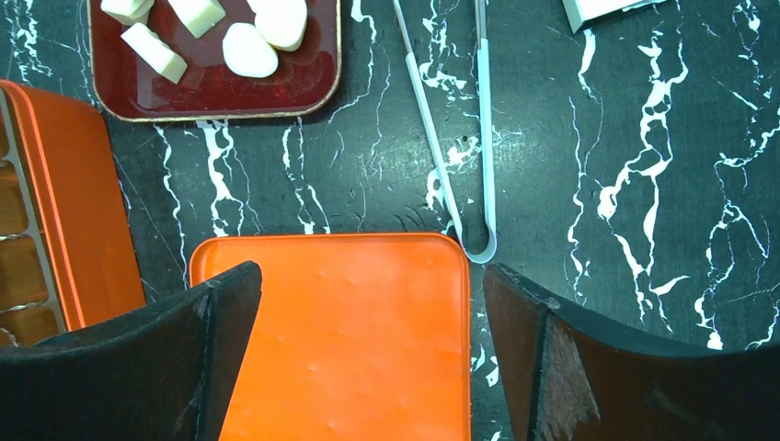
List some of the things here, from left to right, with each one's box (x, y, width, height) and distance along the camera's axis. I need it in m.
orange compartment box: [0, 80, 145, 265], 0.235 m
dark red tray: [89, 0, 252, 121], 0.262 m
white food piece: [121, 23, 67, 61], 0.252 m
orange tray: [190, 233, 281, 208], 0.271 m
white food piece: [223, 23, 56, 55], 0.246 m

